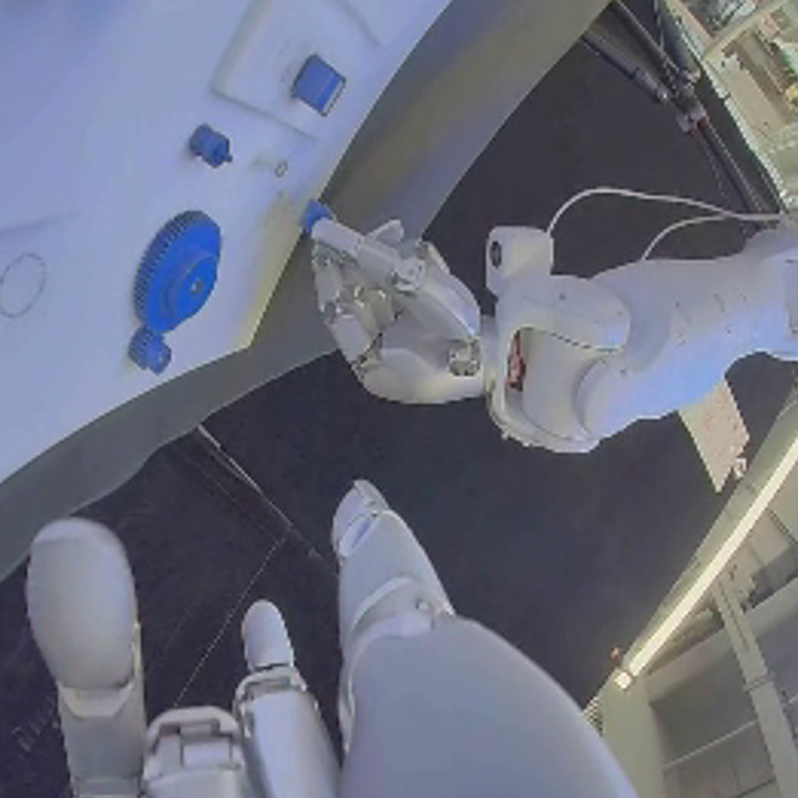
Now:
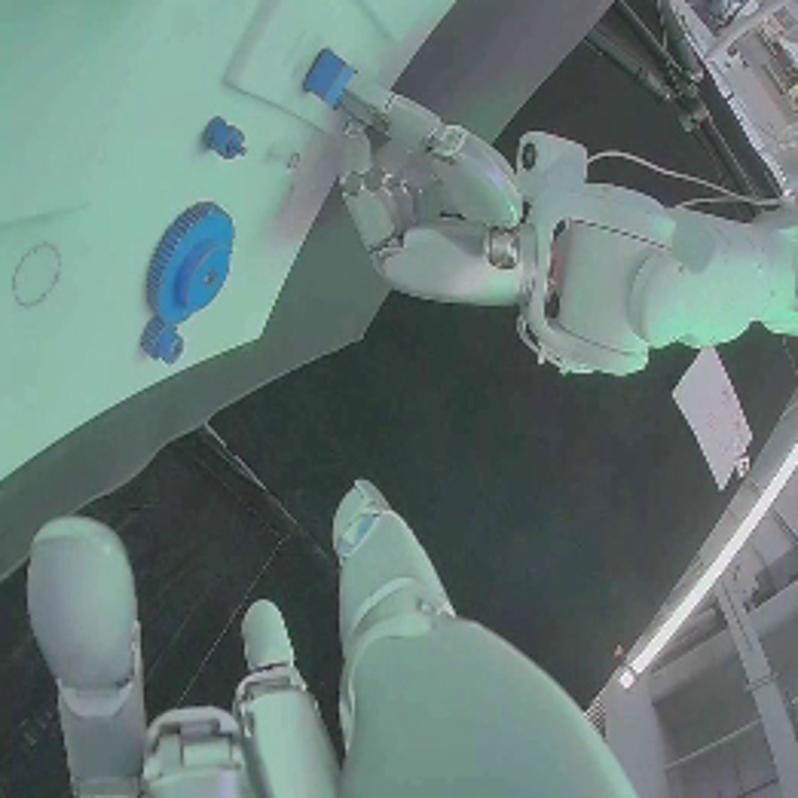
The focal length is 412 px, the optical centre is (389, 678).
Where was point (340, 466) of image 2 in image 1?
[338, 467]
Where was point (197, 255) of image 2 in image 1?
[184, 263]
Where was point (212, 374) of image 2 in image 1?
[201, 382]
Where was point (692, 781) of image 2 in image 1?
[689, 781]
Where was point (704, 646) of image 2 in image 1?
[701, 647]
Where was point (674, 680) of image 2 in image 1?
[671, 681]
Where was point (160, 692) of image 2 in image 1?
[158, 693]
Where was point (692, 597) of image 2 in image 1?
[689, 598]
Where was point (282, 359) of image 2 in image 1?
[273, 364]
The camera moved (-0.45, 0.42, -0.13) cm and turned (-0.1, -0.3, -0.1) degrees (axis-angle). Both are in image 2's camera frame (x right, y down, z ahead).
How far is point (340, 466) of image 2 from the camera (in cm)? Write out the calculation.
In image 1: (338, 467)
Lens distortion: too large to triangulate
Depth ≈ 94.2 cm
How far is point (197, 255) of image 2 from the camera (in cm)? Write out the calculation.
In image 1: (184, 263)
Lens distortion: too large to triangulate
Depth ≈ 16.2 cm
